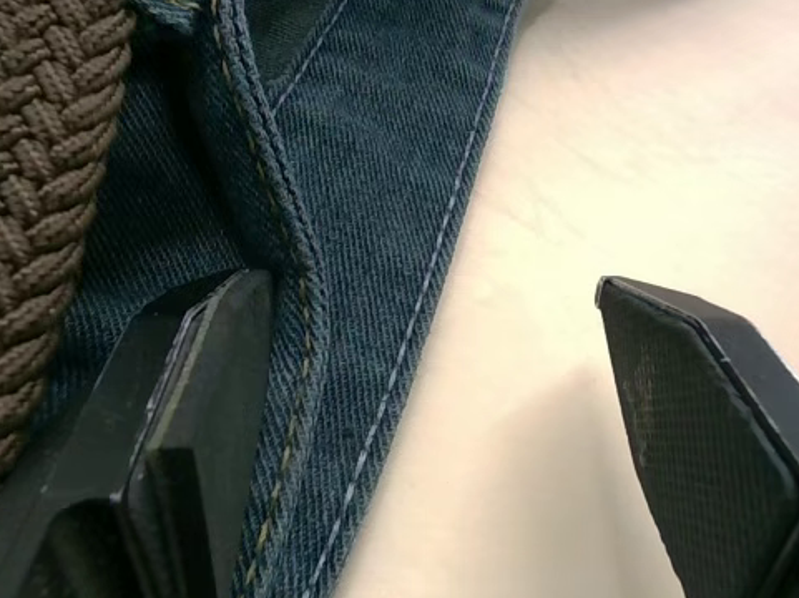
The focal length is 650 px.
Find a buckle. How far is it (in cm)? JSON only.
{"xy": [133, 510], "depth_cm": 5.3}
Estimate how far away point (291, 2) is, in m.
0.130
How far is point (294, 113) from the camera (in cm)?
11.6
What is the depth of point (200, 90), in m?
0.090
